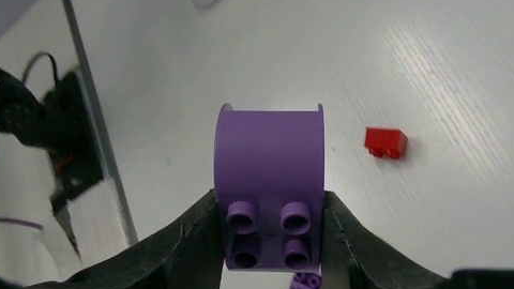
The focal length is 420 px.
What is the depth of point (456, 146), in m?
0.38
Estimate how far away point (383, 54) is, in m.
0.43
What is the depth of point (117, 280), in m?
0.07
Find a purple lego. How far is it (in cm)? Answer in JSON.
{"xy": [269, 160], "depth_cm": 12.1}
